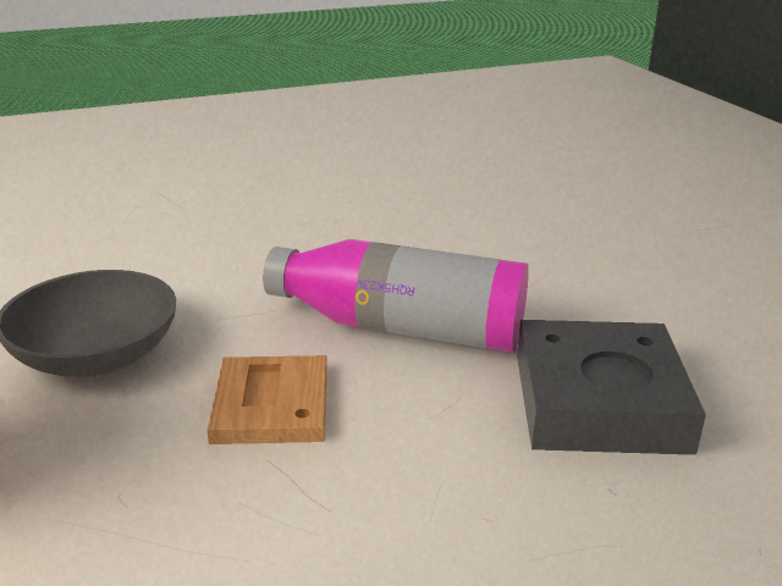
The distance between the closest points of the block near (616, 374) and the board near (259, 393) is 101 mm.
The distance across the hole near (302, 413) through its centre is 8 mm.
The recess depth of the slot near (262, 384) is 5 mm.
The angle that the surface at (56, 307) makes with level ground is 52 deg.
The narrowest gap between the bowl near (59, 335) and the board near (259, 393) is 35 mm.
